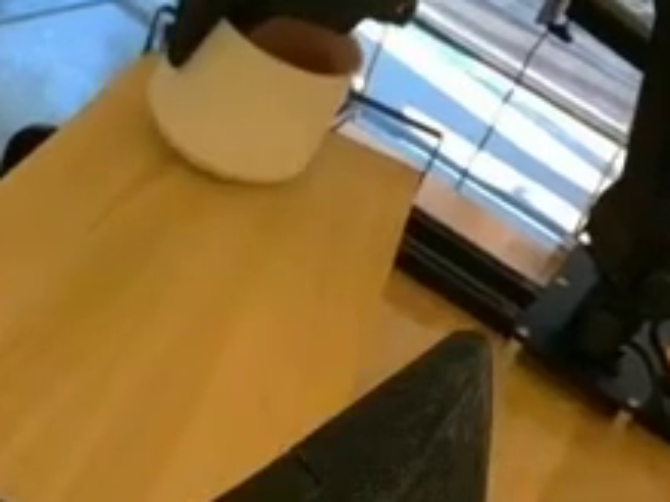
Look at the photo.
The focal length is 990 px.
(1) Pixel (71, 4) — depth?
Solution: 2.978 m
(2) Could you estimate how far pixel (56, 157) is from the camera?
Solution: 0.566 m
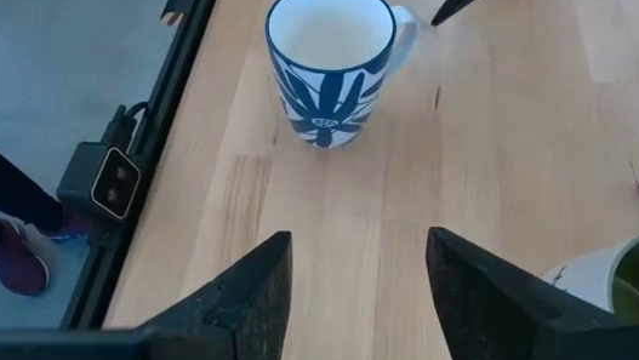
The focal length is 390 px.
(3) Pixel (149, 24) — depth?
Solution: 1.559 m
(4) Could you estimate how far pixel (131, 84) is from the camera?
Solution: 1.428 m
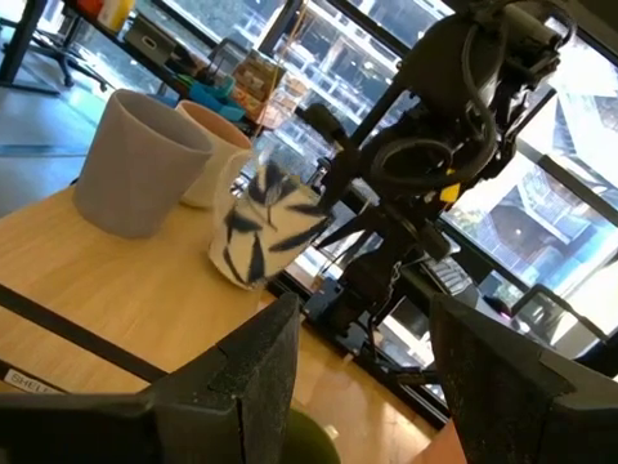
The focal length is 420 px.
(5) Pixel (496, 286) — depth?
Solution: 3.184 m
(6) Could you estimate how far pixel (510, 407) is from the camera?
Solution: 0.066 m
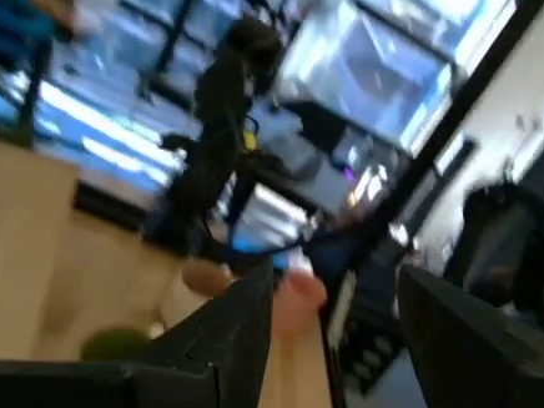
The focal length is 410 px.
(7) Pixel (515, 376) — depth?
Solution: 0.055 m
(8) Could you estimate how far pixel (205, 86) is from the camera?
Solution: 0.547 m
